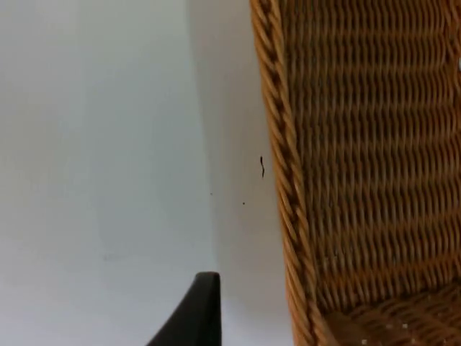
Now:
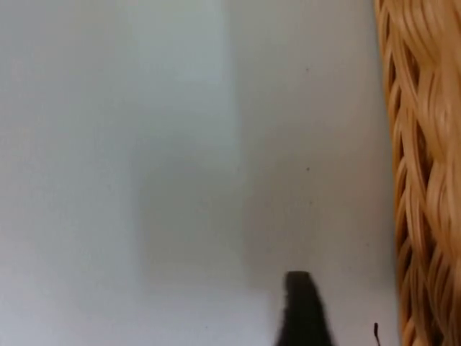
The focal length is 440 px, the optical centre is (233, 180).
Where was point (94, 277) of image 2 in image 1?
[119, 117]
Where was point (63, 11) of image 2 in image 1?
[112, 0]
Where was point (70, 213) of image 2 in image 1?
[110, 86]
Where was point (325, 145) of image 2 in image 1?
[232, 67]
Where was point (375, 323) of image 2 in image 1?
[260, 159]
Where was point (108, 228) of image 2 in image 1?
[126, 95]
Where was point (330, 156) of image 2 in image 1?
[235, 73]
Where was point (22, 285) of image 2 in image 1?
[85, 116]
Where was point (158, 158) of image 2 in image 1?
[151, 65]
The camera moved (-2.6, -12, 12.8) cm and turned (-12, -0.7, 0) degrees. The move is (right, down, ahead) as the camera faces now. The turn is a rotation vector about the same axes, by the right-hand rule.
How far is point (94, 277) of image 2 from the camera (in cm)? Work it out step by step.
Match in image 1: (119, 117)
Lens distortion: small
With the camera's turn undone = (119, 117) rotated by (12, 0.7, 0) degrees = (119, 19)
Parallax in y = 19 - 277 = -258 px
Pixels from centre = 19 - 180 = -161 px
Depth = (focal length * move down - pixels from centre * move ahead) / parallax = (440 * (-12) - (-161) * 12.8) / (-258) = (-5280 - (-2060.8)) / (-258) = -3219.2 / (-258) = 12.5 cm
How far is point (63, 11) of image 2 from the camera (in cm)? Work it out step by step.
Match in image 1: (112, 0)
Lens distortion: small
With the camera's turn undone = (112, 0) rotated by (12, 0.7, 0) degrees = (104, -119)
Parallax in y = -119 - 11 = -130 px
Pixels from centre = -119 - 180 = -299 px
Depth = (focal length * move down - pixels from centre * move ahead) / parallax = (440 * (-12) - (-299) * 12.8) / (-130) = (-5280 - (-3827.2)) / (-130) = -1452.8 / (-130) = 11.2 cm
